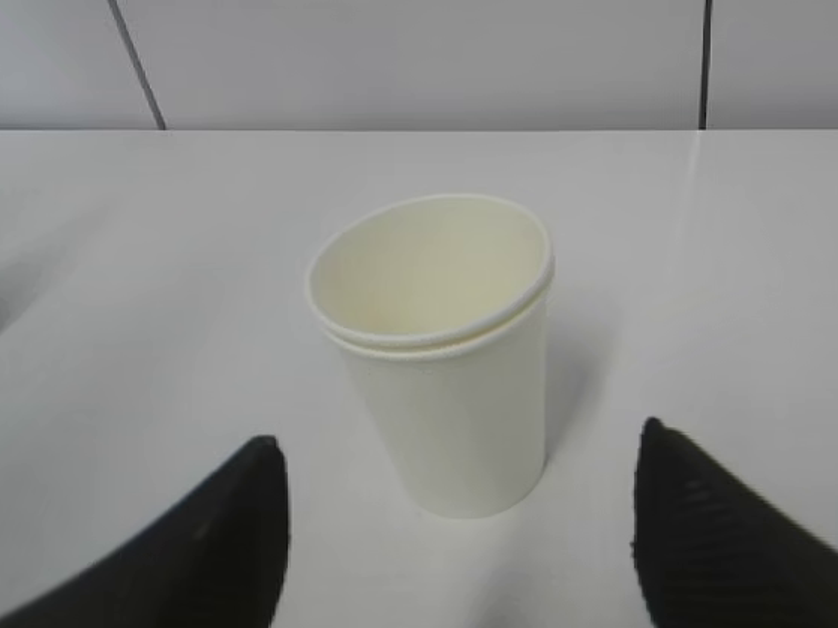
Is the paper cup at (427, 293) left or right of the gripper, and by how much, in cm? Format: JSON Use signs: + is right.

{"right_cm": -0.8}

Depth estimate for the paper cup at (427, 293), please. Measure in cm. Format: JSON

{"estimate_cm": 25.2}

